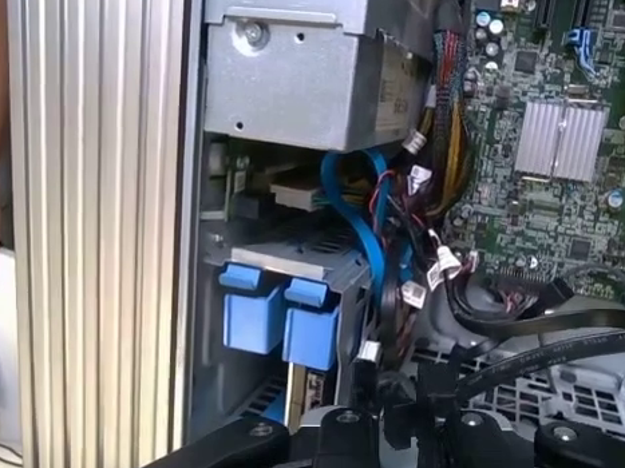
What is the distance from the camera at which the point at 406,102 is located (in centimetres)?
28.2

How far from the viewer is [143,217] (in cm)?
44.6

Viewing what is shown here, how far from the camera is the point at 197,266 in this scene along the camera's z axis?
0.796ft

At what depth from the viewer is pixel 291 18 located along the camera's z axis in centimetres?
19.4

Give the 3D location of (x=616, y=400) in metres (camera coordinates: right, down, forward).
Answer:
(0.190, 0.105, 0.318)

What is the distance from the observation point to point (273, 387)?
34.6 cm

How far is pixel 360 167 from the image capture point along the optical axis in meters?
0.29

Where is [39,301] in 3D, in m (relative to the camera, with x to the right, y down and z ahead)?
(-0.251, 0.062, 0.508)

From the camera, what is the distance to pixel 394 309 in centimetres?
24.9

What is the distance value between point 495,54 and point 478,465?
0.27m

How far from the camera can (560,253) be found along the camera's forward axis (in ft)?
1.03

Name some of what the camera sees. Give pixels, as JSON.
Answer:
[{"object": "black flat disk wire", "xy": [554, 348]}]

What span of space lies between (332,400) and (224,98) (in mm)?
143

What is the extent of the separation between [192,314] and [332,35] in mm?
137

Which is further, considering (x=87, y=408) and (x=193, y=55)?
(x=87, y=408)

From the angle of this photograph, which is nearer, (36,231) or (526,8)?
(526,8)

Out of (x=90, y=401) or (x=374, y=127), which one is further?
(x=90, y=401)
